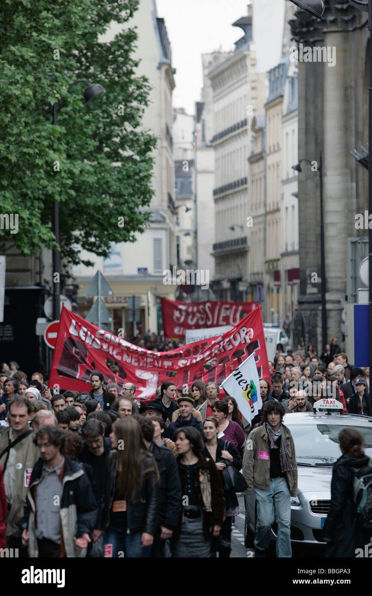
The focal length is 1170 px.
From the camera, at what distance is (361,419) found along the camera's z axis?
1308cm

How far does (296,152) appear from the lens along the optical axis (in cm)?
7738

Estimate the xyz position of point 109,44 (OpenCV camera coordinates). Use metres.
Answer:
(-2.16, -7.14, 32.91)

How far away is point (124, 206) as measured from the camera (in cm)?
3098

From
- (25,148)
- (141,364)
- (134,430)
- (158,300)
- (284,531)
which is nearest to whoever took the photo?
(134,430)

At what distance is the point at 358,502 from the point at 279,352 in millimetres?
25000

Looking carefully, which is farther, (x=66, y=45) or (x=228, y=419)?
(x=66, y=45)

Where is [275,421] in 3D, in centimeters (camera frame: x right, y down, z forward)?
(84, 117, 1105)

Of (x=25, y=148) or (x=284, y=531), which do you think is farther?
(x=25, y=148)

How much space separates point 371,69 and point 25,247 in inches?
387

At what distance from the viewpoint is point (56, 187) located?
2470 centimetres

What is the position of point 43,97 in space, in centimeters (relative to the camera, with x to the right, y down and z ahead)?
(-294, -415, 2420)

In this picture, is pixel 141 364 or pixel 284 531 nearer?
pixel 284 531

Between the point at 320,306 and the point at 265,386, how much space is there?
2687 centimetres

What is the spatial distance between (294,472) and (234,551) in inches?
54.4

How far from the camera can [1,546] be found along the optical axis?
871cm

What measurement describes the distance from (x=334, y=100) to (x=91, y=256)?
27.4m

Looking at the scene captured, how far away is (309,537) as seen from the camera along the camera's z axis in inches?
441

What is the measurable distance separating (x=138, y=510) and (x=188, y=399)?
145 inches

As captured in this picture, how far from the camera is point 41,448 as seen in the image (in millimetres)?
8508

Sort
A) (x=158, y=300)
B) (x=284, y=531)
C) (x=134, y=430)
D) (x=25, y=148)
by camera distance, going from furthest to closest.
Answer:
(x=158, y=300), (x=25, y=148), (x=284, y=531), (x=134, y=430)

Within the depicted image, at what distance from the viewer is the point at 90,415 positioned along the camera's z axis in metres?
10.2

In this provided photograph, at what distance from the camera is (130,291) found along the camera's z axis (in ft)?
221
